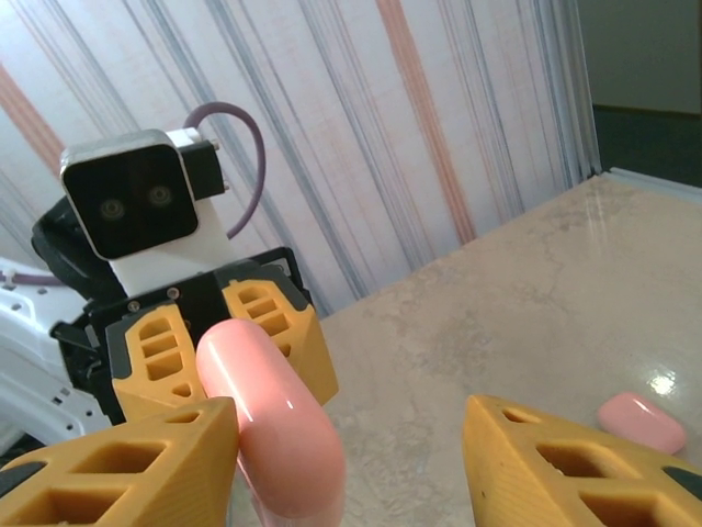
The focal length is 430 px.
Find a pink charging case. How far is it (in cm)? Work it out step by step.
Location: (291, 452)
Endpoints: (239, 441), (320, 406)
Apparent span = sqrt((320 - 239)^2 + (441 - 406)^2) = 88 px
True span ≈ 1.9 cm
Depth = focal length * true span / apparent span = 430 * 1.9 / 88 = 9.3 cm
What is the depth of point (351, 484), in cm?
44.7
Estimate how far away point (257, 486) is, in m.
0.094
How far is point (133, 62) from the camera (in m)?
0.587
